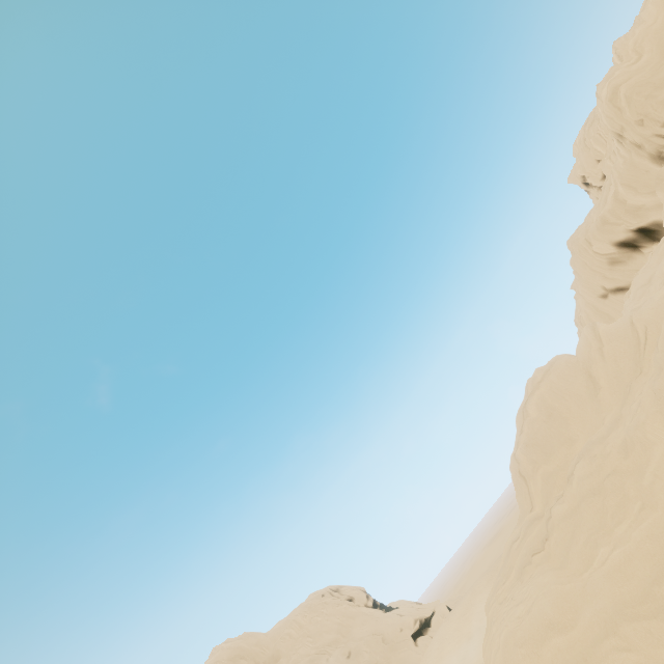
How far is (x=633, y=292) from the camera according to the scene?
2200cm

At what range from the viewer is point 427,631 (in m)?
51.1

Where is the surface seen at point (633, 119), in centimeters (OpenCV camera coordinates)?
(1915, -1348, 2109)

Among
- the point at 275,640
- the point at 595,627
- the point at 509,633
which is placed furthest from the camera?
the point at 275,640

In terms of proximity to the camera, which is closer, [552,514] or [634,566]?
[634,566]

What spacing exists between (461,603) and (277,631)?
34.6 metres

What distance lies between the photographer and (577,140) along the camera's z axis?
38625 mm

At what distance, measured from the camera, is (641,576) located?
10742 mm

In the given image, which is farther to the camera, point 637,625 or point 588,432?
point 588,432

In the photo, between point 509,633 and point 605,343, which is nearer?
point 509,633

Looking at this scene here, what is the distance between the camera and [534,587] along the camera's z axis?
13258 millimetres

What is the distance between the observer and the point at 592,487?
1370 cm

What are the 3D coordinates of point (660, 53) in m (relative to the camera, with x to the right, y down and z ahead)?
(21.34, -18.11, 21.58)

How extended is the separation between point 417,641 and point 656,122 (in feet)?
216

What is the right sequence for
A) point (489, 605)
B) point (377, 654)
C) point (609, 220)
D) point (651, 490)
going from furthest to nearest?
point (377, 654) → point (609, 220) → point (489, 605) → point (651, 490)

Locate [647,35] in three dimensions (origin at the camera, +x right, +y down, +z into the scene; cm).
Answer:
(2153, -2019, 2262)

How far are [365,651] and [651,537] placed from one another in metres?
57.8

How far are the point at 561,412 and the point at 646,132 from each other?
18985 mm

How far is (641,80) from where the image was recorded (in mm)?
21219

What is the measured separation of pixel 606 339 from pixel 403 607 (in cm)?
7081

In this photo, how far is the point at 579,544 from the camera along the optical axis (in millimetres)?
13148

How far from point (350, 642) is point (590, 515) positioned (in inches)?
2279

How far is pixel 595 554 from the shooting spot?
1239 centimetres
